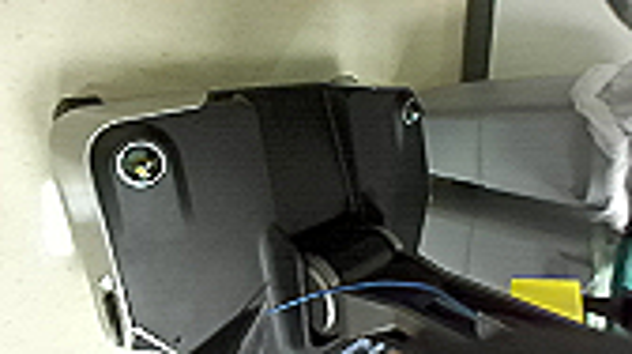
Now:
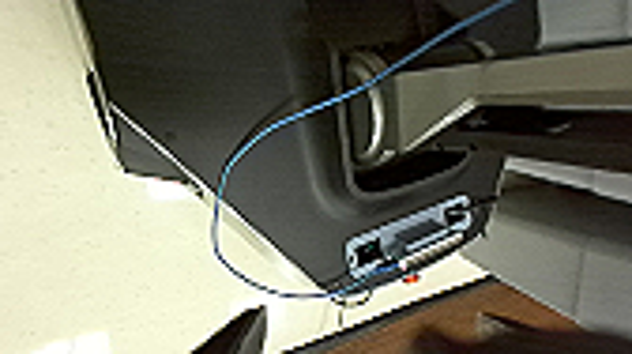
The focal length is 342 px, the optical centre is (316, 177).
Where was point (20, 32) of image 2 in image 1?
[1, 203]
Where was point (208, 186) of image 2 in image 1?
out of view
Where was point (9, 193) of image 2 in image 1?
out of view
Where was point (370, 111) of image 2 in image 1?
[326, 306]
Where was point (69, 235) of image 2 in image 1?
out of view
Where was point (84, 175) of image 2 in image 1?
[50, 321]
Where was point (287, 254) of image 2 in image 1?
out of view
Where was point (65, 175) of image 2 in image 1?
[31, 325]
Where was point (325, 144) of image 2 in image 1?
[291, 320]
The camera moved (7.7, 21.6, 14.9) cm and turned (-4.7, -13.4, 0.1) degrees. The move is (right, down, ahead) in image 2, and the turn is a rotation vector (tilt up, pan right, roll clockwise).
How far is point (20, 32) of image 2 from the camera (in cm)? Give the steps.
Same point in image 1: (1, 203)
Lens distortion: small
Without the rotation = (1, 203) rotated by (4.7, 13.4, -0.1) degrees = (125, 173)
Parallax in y = 173 − 32 = 141 px
Pixels from centre = 173 − 177 = -4 px
Depth = (focal length × move down − pixels from centre × move ahead) ÷ parallax = (342 × 21.6 − (-4) × 14.9) ÷ 141 = (7387.2 − (-59.6)) ÷ 141 = 7446.8 ÷ 141 = 52.8 cm
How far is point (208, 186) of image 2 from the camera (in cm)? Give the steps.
Same point in image 1: out of view, so can't triangulate
Depth ≈ 36.3 cm
